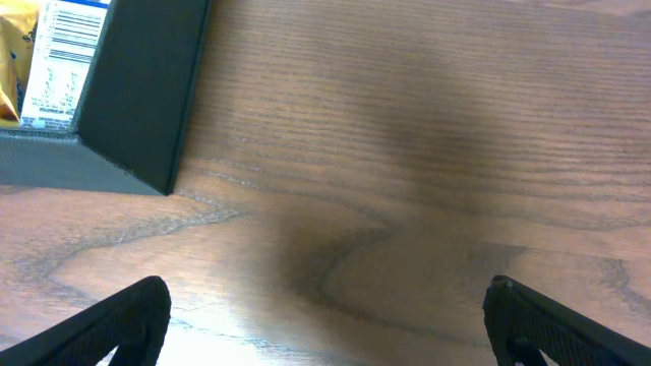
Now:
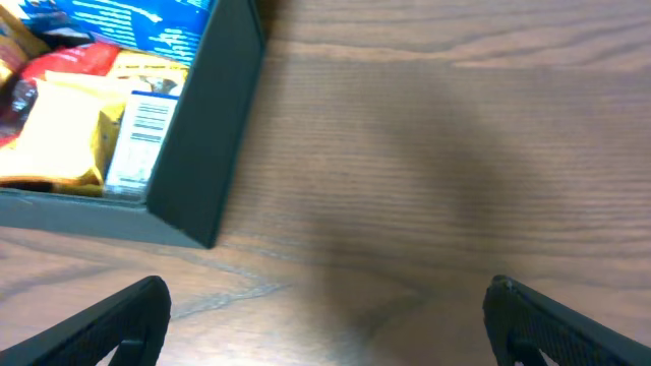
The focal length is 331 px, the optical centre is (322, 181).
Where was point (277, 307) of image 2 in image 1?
[233, 235]
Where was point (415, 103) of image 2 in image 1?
[398, 28]
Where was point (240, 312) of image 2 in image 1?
[192, 239]
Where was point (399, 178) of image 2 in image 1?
[374, 107]
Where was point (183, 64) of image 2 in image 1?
out of view
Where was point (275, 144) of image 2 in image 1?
[239, 60]
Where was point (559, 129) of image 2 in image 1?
[543, 70]
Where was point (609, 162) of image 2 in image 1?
[587, 106]
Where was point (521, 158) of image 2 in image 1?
[502, 95]
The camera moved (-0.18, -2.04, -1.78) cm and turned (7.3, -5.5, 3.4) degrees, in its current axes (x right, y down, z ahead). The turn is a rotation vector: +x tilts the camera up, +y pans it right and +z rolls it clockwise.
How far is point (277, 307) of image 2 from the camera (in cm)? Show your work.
Match in image 1: (233, 235)
Lens distortion: small
Without the rotation = (233, 235) rotated by (-7.3, 5.5, -3.4) degrees = (269, 282)
Parallax in y = 282 - 307 = -25 px
Pixels from centre = 282 - 181 = 101 px
Depth = (focal length × move down - pixels from centre × move ahead) / parallax = (331 × (-2.04) - 101 × (-1.78)) / (-25) = (-675.24 - (-179.78)) / (-25) = -495.46 / (-25) = 19.8 cm
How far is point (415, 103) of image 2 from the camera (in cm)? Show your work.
Match in image 1: (398, 28)
Lens distortion: small
Without the rotation = (398, 28) rotated by (-7.3, 5.5, -3.4) degrees = (420, 69)
Parallax in y = 69 - 103 = -34 px
Pixels from centre = 69 - 181 = -112 px
Depth = (focal length × move down - pixels from centre × move ahead) / parallax = (331 × (-2.04) - (-112) × (-1.78)) / (-34) = (-675.24 - 199.36) / (-34) = -874.6 / (-34) = 25.7 cm
